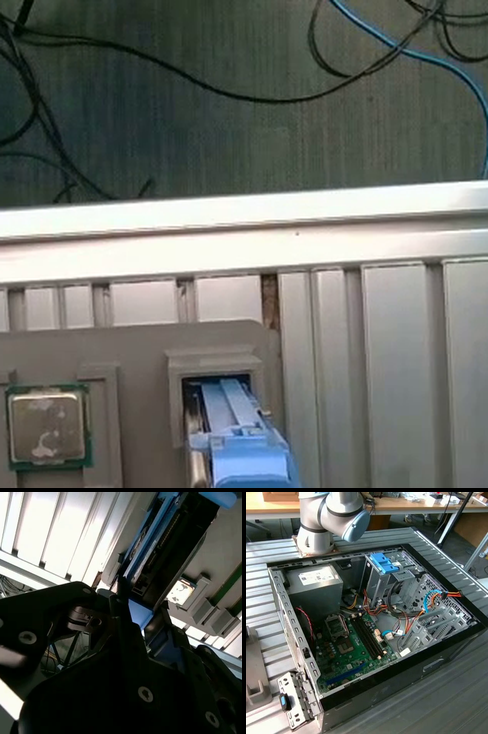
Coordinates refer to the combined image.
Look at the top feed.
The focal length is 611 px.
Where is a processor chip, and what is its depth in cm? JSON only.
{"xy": [48, 428], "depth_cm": 26.8}
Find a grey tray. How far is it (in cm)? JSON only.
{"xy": [125, 346], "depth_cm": 28.2}
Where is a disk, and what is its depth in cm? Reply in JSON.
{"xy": [247, 454], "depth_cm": 14.2}
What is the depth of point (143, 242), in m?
0.288
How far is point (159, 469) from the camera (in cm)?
28.2
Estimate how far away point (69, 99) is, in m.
1.113
